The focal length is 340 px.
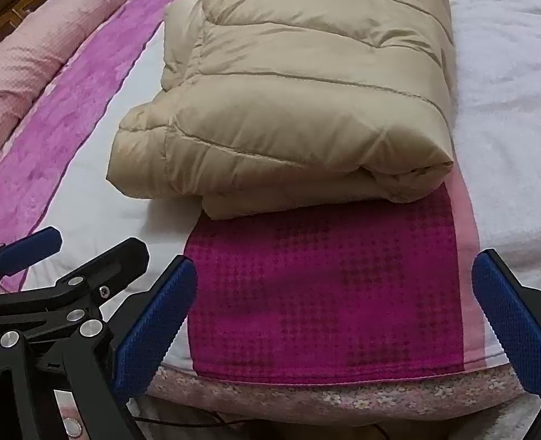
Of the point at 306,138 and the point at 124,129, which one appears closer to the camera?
the point at 306,138

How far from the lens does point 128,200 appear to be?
32.5cm

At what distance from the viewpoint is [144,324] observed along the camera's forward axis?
8.5cm

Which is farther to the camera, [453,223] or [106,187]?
[106,187]

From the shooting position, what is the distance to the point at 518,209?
15.7 centimetres

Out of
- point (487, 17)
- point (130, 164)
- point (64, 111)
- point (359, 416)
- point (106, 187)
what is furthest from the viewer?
point (64, 111)

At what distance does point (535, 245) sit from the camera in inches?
5.77

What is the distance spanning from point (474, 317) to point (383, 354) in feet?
0.185

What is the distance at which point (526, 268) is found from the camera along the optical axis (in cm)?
14.9

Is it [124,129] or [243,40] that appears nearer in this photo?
[243,40]

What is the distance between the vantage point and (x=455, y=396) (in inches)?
6.53

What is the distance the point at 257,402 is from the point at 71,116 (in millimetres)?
610

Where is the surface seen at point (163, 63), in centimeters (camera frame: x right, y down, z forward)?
(-18.7, -24.8, 50.1)

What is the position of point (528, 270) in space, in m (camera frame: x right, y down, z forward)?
(0.141, 0.035, 0.149)

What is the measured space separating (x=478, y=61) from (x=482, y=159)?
0.120 meters

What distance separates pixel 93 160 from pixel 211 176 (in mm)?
302

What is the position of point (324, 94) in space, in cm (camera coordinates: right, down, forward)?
(2.7, -6.4, 16.3)

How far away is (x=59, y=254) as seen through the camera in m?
0.331

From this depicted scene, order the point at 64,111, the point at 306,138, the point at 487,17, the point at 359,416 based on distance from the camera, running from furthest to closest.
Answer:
the point at 64,111 → the point at 487,17 → the point at 359,416 → the point at 306,138

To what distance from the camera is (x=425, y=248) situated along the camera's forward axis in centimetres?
17.6

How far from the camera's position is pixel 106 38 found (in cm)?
81.4

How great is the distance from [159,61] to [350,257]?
49.6 cm

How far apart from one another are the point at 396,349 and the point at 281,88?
0.525ft
